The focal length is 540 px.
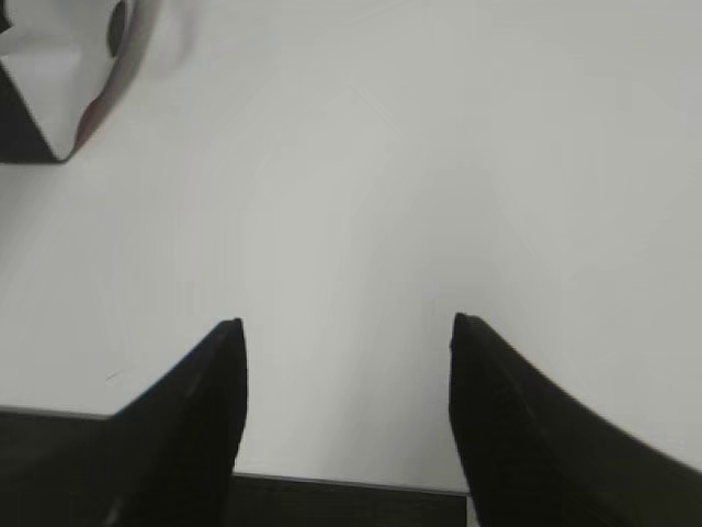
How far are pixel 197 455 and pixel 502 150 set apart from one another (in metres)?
0.38

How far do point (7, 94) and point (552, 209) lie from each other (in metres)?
0.40

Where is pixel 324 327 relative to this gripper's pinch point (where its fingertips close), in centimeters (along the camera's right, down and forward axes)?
(-1.8, 3.0, 23.5)

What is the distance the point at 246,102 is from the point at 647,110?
0.33 m

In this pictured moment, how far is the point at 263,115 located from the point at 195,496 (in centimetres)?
40.3

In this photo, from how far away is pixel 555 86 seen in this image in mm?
456

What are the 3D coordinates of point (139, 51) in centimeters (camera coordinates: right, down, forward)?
(-19.8, -17.8, 50.3)

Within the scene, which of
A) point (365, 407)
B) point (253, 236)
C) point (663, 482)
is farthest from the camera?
point (253, 236)

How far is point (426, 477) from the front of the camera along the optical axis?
30.8 centimetres

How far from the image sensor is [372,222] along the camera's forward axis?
1.301ft

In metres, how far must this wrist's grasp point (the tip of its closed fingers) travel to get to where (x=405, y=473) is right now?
0.22

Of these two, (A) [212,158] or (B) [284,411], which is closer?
(B) [284,411]

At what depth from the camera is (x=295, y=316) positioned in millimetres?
361

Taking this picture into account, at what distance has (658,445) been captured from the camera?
0.31 meters

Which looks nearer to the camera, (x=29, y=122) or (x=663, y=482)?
(x=663, y=482)

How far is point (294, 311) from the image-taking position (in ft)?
1.19

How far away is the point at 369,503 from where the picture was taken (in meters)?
0.30

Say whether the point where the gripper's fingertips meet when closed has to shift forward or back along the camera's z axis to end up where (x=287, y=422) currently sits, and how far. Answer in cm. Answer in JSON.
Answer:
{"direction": "forward", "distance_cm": 20.6}

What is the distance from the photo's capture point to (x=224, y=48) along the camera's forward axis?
501 mm

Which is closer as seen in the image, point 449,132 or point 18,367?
point 18,367

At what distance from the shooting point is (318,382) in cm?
33.8

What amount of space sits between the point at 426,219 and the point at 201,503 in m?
0.32

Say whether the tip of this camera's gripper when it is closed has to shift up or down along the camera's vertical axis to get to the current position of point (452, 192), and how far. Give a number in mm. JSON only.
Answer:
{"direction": "up", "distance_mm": 64}

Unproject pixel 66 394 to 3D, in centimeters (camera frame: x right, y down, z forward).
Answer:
(-18.0, 9.5, 34.1)

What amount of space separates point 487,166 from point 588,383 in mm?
174

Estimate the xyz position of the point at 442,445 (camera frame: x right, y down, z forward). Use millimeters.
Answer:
(52, 118, 316)

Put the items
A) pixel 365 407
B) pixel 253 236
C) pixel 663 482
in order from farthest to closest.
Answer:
pixel 253 236, pixel 365 407, pixel 663 482
